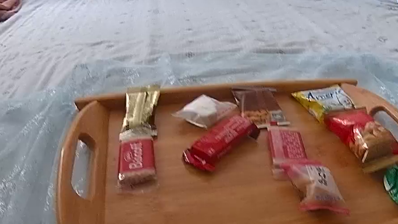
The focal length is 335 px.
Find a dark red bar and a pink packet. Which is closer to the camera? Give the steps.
Dark red bar: at (219, 141), depth ~ 31.1 cm
Pink packet: at (317, 186), depth ~ 26.1 cm
Compare the depths: 26.1 < 31.1
Closer to the camera: pink packet
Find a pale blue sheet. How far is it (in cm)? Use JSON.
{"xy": [153, 22], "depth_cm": 67.4}
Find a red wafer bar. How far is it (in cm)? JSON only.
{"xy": [136, 164], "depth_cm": 29.0}
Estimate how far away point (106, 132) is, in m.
0.334
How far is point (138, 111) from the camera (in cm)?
34.7
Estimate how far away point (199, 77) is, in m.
0.454
